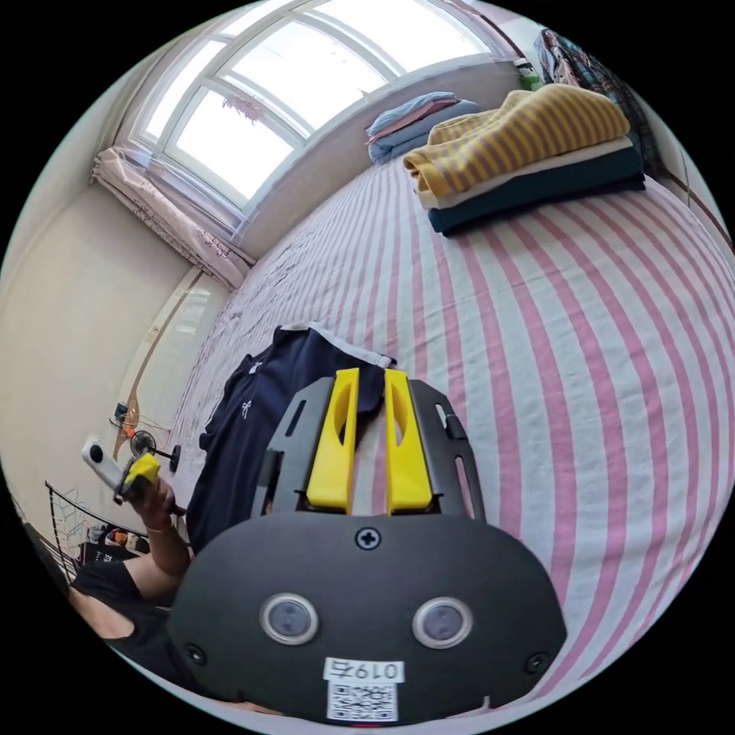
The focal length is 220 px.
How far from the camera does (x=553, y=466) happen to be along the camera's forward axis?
3.50 inches

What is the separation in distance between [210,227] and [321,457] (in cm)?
226.5

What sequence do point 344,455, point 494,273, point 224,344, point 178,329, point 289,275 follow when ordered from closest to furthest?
1. point 344,455
2. point 494,273
3. point 289,275
4. point 224,344
5. point 178,329

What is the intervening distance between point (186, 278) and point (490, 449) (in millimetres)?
2354

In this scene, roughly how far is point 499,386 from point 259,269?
169.7cm

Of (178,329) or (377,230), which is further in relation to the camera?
(178,329)

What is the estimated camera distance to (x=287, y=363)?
0.353 metres

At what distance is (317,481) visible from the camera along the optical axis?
0.063 meters

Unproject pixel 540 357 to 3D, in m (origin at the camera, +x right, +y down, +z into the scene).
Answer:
(0.116, -0.011, 0.119)

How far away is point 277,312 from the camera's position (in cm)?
55.2

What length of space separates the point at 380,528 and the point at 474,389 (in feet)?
0.415

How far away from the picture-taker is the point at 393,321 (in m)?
0.237

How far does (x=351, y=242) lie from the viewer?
1.454 feet

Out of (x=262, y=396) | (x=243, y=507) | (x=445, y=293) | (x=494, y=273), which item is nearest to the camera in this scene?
(x=494, y=273)

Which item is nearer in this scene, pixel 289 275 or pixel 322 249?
pixel 322 249

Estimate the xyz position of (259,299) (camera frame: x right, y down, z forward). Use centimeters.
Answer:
(-47.1, -32.0, 82.9)

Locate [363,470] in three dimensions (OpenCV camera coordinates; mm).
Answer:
(-5, 85, 181)

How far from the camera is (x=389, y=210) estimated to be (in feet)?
1.348

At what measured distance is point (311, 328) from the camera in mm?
330

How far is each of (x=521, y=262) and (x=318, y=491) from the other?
233 millimetres

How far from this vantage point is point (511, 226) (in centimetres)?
18.0

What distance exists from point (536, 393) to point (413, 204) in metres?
0.429

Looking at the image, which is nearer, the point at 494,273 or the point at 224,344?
the point at 494,273
